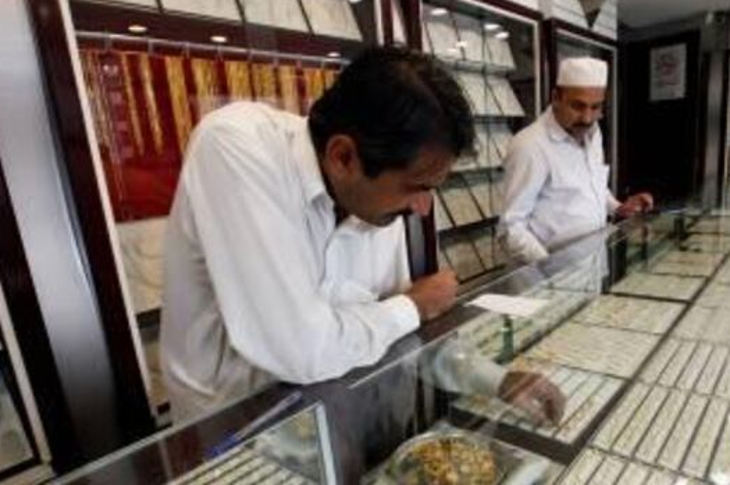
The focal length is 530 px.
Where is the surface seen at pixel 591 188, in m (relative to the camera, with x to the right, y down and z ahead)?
(1.11, -0.26, 2.50)

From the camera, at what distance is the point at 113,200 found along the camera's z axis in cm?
184

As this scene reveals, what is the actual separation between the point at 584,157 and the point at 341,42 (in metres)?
1.24

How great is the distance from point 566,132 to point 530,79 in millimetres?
1355

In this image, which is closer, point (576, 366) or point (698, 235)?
point (576, 366)

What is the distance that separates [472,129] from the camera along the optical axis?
914 millimetres

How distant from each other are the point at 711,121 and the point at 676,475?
5680mm

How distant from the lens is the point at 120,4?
1.86 metres

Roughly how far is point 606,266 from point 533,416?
99 centimetres

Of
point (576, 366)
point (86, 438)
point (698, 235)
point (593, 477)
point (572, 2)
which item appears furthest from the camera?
point (572, 2)

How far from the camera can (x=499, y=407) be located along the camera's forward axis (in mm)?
961

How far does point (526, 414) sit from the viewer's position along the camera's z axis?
3.02 feet

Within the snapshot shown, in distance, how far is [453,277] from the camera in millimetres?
1248

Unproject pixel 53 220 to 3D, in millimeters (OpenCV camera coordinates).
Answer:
(-832, -54, 1583)

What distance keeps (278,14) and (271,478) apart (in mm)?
2008

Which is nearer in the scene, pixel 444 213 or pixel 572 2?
pixel 444 213

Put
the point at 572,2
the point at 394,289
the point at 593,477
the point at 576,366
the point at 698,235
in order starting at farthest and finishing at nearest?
the point at 572,2, the point at 698,235, the point at 394,289, the point at 576,366, the point at 593,477

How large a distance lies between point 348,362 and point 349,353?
2 cm

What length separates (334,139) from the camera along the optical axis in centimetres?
94

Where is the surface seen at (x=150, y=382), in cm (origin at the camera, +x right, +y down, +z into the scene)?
(-71, 48, 188)

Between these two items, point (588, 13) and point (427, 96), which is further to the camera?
point (588, 13)

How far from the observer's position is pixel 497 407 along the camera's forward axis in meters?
0.96

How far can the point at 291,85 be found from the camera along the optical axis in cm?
232
